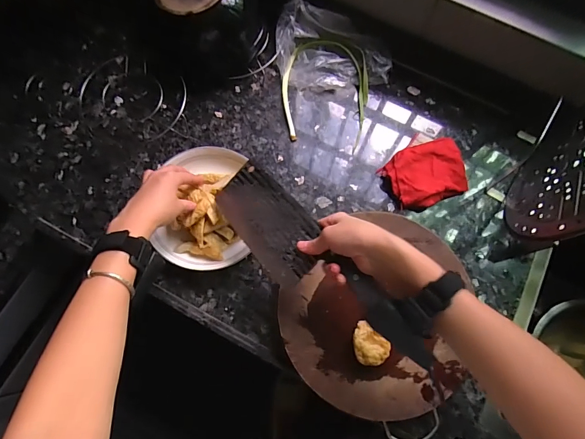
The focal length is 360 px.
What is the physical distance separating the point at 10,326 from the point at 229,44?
64.1 cm

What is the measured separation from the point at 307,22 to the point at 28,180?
558 millimetres

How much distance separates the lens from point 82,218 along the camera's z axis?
59.9 centimetres

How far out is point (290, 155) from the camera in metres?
0.631

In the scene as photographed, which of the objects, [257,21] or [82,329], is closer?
[82,329]

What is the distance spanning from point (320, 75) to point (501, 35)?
0.982 ft

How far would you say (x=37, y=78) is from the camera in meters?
0.634

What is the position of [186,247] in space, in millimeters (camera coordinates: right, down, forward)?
(-166, 44, 569)

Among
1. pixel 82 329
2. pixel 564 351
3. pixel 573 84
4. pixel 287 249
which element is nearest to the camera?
pixel 82 329

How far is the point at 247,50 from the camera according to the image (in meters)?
0.643

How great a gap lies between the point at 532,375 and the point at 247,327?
37.6 cm

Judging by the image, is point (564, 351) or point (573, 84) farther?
point (564, 351)

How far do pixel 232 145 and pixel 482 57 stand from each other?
17.97 inches

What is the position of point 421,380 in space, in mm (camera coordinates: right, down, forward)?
(175, 219, 493)

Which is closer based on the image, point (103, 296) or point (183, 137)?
point (103, 296)

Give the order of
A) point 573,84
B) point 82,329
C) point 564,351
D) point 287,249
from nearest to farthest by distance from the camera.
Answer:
point 82,329 < point 287,249 < point 573,84 < point 564,351

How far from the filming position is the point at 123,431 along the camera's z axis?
112.2 centimetres

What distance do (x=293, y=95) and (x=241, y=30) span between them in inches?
5.41

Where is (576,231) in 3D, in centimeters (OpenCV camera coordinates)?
(32.6, 1.3, 41.6)

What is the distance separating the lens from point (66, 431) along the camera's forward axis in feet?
0.880

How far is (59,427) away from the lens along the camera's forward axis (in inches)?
10.55

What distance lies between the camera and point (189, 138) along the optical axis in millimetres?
637

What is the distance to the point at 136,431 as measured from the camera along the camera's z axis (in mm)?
1139
